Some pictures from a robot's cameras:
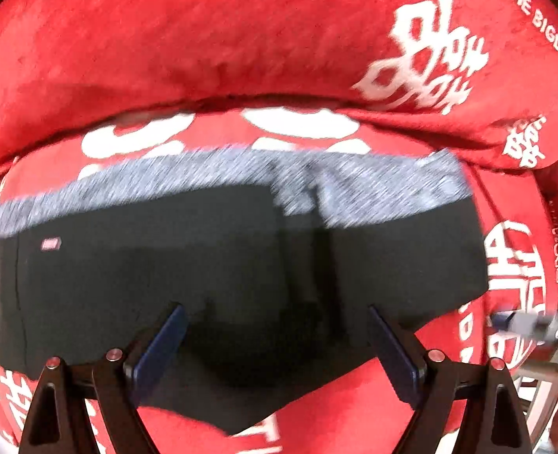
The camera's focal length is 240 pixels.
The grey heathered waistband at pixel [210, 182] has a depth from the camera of 179 mm.
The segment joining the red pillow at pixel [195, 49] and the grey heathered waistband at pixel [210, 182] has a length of 113 mm.
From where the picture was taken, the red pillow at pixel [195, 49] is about 145 mm away.
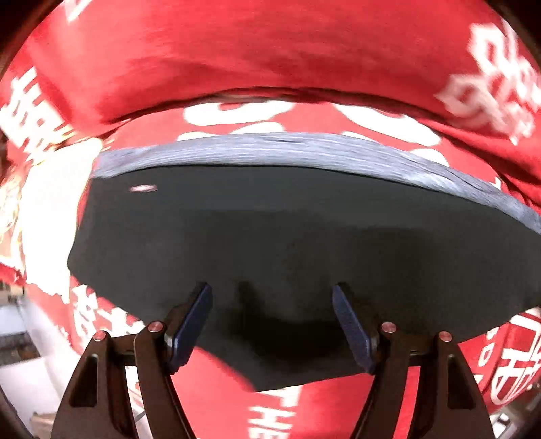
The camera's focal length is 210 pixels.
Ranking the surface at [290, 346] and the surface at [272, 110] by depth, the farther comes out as the surface at [272, 110].
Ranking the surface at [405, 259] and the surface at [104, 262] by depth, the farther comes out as the surface at [104, 262].
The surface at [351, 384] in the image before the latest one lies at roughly 175 mm from the camera.
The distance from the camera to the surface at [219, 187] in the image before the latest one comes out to 180 mm.
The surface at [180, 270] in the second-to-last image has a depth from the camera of 163 mm.
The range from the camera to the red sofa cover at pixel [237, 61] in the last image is 132 mm.
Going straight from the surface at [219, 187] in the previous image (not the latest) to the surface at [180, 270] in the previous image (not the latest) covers 69 mm.
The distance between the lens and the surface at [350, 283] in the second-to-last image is 173 mm.
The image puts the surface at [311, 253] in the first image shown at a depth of 179 mm.
